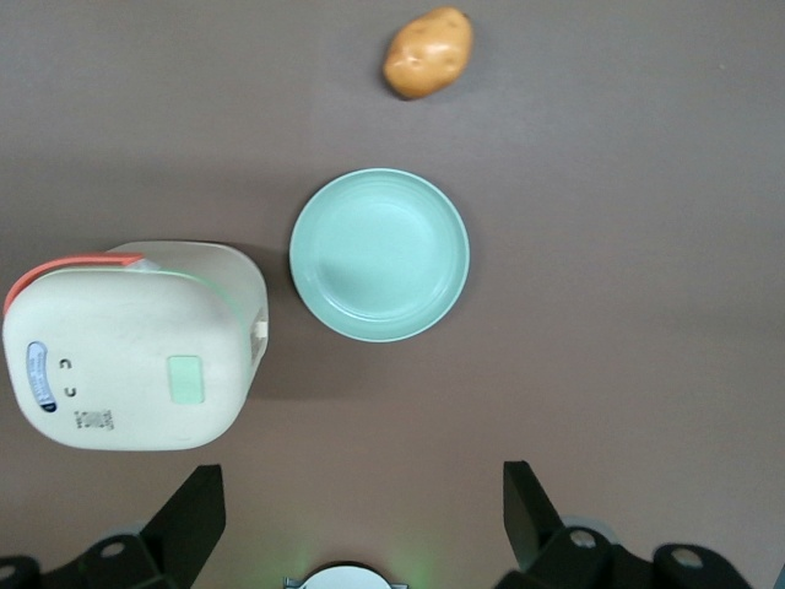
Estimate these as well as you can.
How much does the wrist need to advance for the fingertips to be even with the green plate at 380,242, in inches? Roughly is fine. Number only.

16

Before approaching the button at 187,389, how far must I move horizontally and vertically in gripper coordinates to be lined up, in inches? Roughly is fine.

left by 7, down by 2

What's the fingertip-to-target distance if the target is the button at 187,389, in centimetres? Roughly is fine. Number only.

29

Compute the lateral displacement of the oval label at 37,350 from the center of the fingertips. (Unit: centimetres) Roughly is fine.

left by 28

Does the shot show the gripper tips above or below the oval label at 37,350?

below

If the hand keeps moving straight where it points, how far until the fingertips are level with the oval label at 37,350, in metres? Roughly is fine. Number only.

0.21

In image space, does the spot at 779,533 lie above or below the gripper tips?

below

